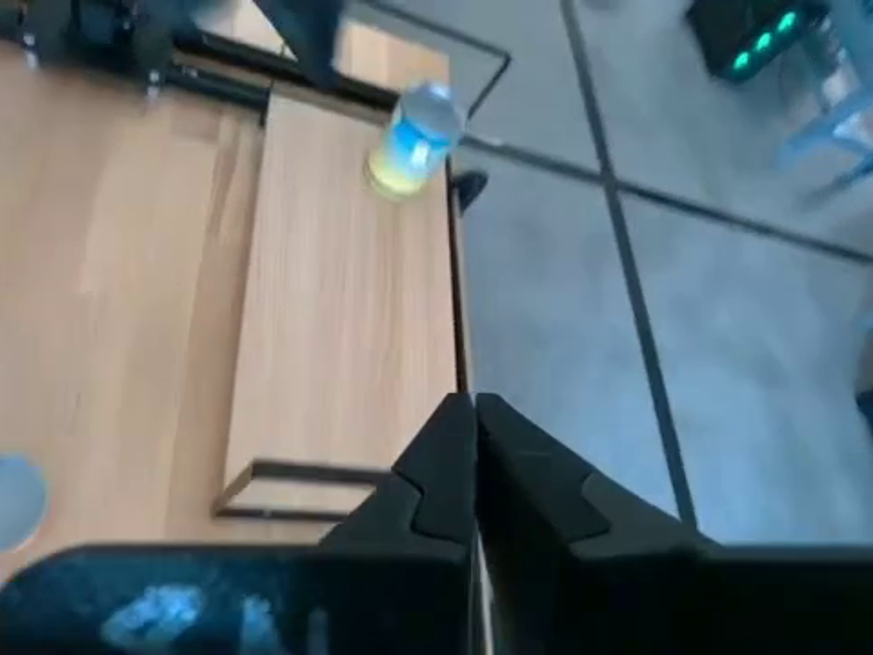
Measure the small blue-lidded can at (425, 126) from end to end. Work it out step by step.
True size ≈ 11.7 cm
Opposite edges: (389, 194), (446, 88)
Size in the image = √((446 - 389)² + (194 - 88)²) = 120 px
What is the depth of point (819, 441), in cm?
218.4
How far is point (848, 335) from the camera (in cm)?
257.7
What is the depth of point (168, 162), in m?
0.566
